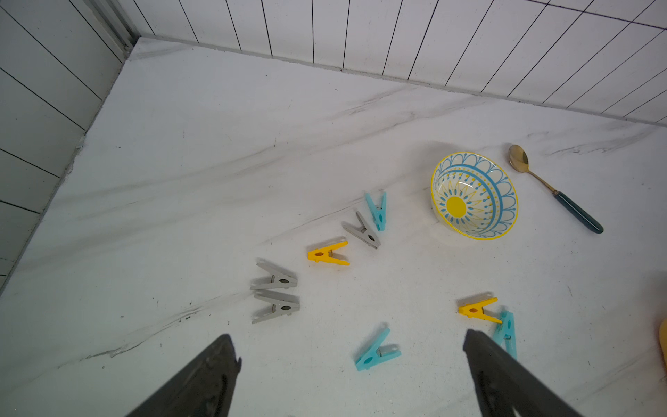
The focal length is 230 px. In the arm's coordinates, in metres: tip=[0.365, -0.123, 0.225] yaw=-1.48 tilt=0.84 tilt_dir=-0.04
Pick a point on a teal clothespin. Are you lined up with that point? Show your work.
Teal clothespin: pixel (373, 350)
Where the gripper would land, going straight down: (319, 316)
Gap right in the picture ≈ 0.064 m
Gap up in the picture ≈ -0.035 m
Picture right, in the arm's axes = (cos(yaw), sin(yaw)) = (cos(-1.48), sin(-1.48)) = (0.091, -0.996)
Picture up, in the arm's axes = (-sin(yaw), cos(yaw)) = (0.996, 0.091)
Move = gap right × picture right + gap up × picture up = 0.064 × (0.091, -0.996) + (-0.035) × (0.996, 0.091) = (-0.029, -0.067) m
New position = tip + move = (0.365, -0.123) + (-0.029, -0.067) = (0.336, -0.190) m
Length of the move = √((-0.029)² + (-0.067)²) = 0.073 m
Lined up (within 0.02 m)? 0.073 ≥ 0.02, so no
